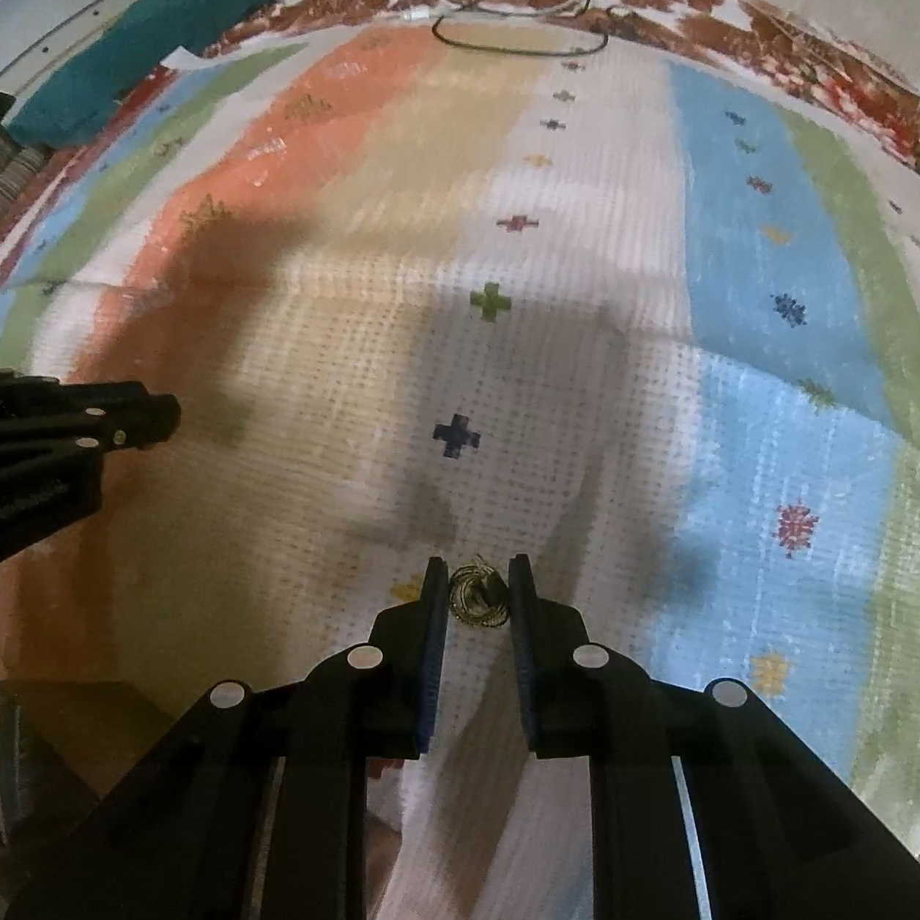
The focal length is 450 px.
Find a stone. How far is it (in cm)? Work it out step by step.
Position in the image: (478, 592)
Opposite edges: (479, 556), (479, 627)
Span in pixels = 627 − 556 = 71 px
True span ≈ 2.3 cm
Depth = focal length × true span ÷ span in pixels = 450 × 2.3 ÷ 71 = 14.6 cm
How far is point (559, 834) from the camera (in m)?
0.105
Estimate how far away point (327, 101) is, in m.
0.240
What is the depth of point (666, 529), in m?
0.140
